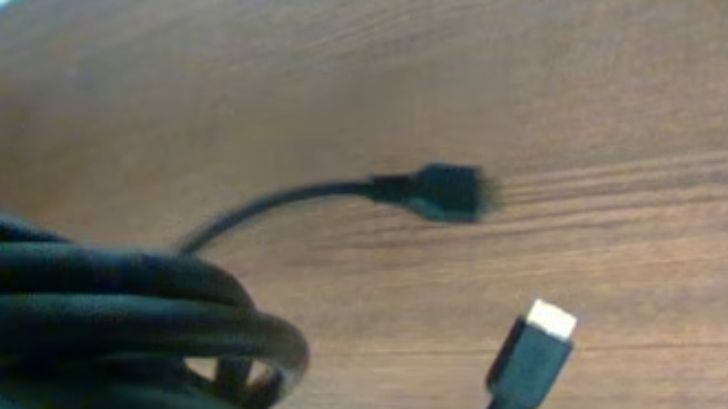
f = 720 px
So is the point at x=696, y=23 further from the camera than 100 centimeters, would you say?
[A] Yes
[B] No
B
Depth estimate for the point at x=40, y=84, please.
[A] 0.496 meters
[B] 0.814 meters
B
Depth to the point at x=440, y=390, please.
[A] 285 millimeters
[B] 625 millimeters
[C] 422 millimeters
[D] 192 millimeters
C
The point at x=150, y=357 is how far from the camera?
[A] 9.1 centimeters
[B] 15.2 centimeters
A
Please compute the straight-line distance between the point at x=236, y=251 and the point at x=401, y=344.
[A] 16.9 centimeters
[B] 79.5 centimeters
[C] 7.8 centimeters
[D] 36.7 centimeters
A
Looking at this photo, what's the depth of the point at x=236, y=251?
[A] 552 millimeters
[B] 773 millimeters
A
